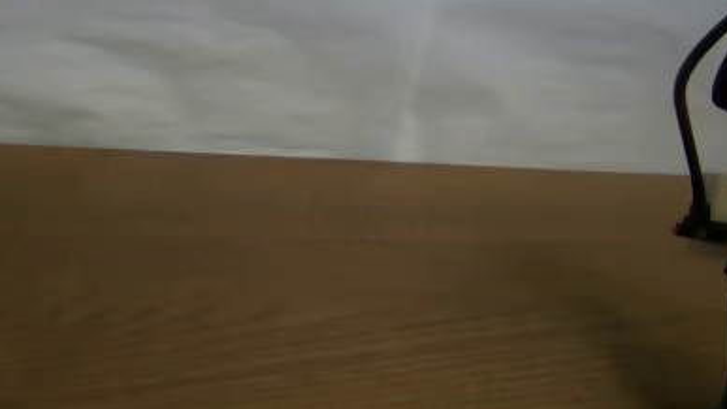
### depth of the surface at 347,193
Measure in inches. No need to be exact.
24 inches.

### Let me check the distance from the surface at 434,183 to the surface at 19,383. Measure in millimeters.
Around 456 millimeters.

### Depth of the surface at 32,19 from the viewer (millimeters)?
522 millimeters.

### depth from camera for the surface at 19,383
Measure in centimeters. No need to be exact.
Estimated at 31 centimeters.

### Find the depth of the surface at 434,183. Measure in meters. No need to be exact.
0.66 meters or so.

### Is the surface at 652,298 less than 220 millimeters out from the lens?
no

